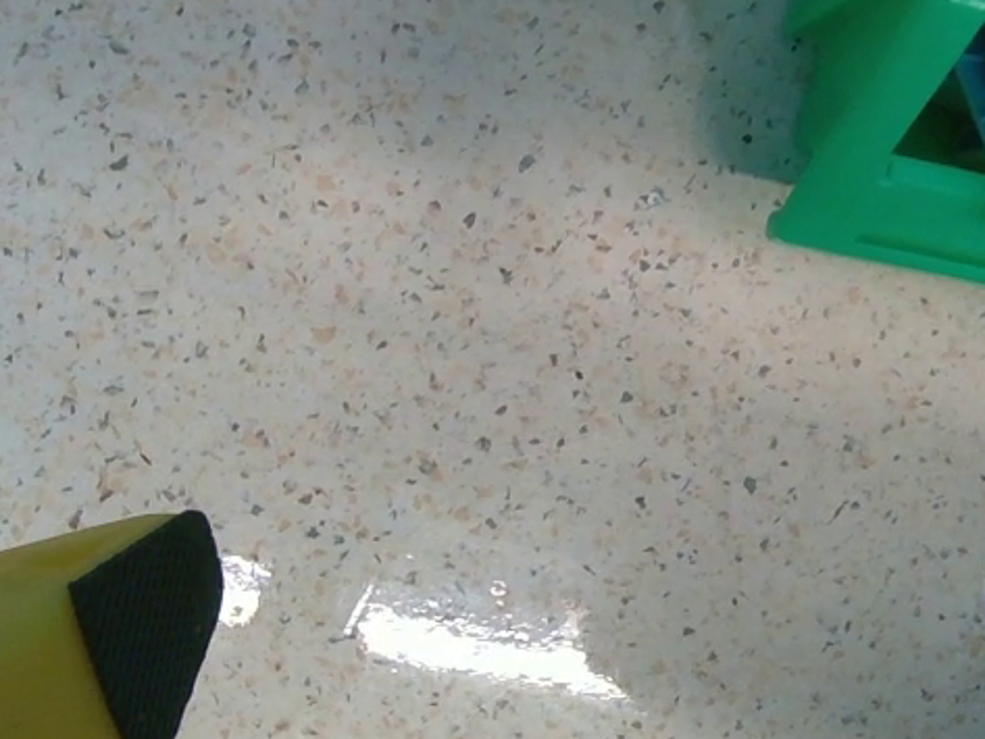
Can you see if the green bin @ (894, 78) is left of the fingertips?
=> no
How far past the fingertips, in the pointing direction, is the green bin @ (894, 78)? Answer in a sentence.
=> Ignoring sideways offset, the green bin @ (894, 78) is ahead of the fingertips along the gripper's pointing direction by 6.7cm.
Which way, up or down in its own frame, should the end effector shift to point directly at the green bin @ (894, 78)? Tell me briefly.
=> Move the gripper up.
